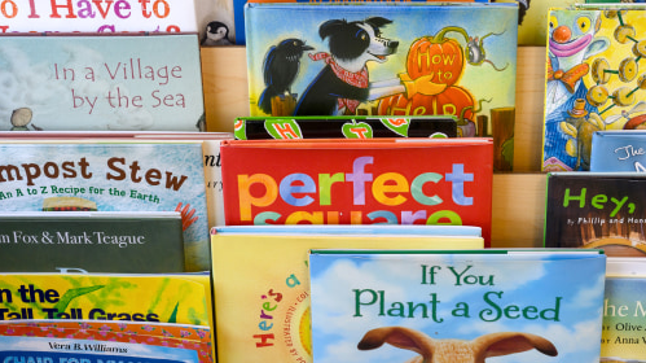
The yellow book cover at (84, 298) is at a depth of 845 mm.
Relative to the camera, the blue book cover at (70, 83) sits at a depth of 825 mm.
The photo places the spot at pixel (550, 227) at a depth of 833 mm.
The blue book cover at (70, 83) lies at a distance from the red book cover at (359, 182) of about 282 mm.
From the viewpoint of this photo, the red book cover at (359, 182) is 816 mm away.
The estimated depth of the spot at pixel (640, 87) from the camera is 817 mm.
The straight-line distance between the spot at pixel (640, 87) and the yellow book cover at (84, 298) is 556 mm.
